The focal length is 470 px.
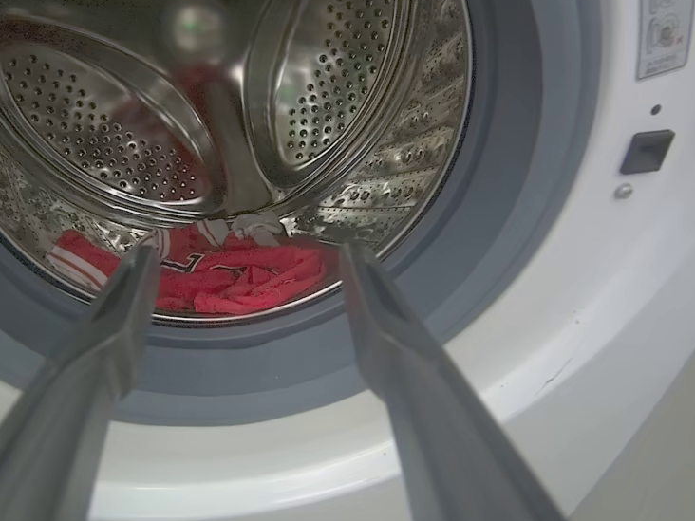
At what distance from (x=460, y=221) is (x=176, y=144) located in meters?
0.411

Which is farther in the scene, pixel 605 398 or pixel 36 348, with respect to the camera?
pixel 605 398

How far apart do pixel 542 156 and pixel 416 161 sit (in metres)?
0.323

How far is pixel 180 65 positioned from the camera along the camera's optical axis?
1.671 feet

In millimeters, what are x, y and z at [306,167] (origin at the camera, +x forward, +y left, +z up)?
(652, 58, 130)

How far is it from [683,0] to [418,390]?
0.233 m

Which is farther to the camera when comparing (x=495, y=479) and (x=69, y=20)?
(x=69, y=20)

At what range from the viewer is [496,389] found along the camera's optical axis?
35.4 centimetres

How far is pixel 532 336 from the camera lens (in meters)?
0.338

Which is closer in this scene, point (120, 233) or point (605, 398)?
point (605, 398)

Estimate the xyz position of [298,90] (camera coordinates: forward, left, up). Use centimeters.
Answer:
(58.8, 6.2, 21.8)

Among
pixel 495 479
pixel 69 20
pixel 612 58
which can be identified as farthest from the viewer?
pixel 69 20

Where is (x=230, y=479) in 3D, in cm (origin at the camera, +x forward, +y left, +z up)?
(34.8, 8.7, -16.3)

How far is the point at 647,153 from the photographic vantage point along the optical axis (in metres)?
0.264

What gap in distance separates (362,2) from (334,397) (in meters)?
0.463

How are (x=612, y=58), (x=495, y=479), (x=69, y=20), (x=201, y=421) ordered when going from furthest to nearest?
(x=69, y=20) → (x=201, y=421) → (x=612, y=58) → (x=495, y=479)

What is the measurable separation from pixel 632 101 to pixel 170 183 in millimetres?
523

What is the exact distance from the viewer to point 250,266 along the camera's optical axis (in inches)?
16.91

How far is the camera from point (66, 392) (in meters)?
0.068

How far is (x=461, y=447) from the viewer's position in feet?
0.218

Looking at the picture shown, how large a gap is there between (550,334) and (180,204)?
47.9 centimetres

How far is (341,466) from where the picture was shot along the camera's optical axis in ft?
1.200

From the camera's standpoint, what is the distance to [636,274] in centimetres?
31.0
